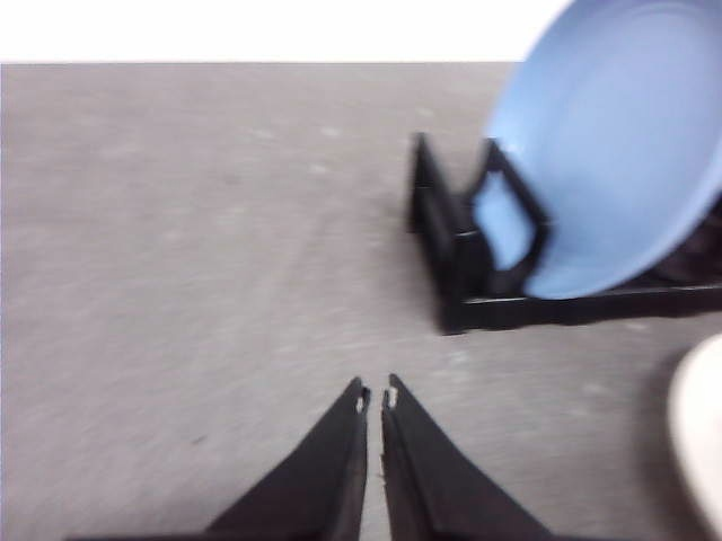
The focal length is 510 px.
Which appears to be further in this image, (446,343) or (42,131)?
(42,131)

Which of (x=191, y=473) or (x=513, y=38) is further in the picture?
(x=513, y=38)

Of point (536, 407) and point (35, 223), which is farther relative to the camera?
point (35, 223)

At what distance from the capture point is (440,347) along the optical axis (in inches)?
12.48

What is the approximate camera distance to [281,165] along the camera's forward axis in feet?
1.554

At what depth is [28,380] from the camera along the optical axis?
28.4 centimetres

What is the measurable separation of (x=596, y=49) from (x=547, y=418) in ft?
0.794

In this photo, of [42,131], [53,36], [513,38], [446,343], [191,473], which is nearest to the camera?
[191,473]

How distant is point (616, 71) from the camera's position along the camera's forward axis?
32.4 centimetres

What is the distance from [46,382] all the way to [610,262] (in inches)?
12.59

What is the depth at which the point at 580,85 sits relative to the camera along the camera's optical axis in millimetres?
353

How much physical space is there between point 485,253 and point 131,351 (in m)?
0.230

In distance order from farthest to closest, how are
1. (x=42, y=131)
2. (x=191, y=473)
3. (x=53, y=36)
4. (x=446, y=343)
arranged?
(x=53, y=36) > (x=42, y=131) > (x=446, y=343) > (x=191, y=473)

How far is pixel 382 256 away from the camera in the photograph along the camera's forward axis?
1.253 ft

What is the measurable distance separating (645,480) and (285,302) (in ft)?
0.745

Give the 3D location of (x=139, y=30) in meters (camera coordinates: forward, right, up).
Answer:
(0.621, -0.285, 0.288)

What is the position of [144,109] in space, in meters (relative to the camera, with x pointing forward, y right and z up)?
(0.545, -0.244, 0.169)

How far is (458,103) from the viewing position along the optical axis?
0.599 metres

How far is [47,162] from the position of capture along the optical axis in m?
0.455

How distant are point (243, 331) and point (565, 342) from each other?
20.3cm

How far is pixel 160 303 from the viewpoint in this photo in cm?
33.3

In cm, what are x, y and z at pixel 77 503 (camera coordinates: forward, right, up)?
(23.5, -13.7, -10.7)

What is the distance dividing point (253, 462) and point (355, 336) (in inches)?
3.84
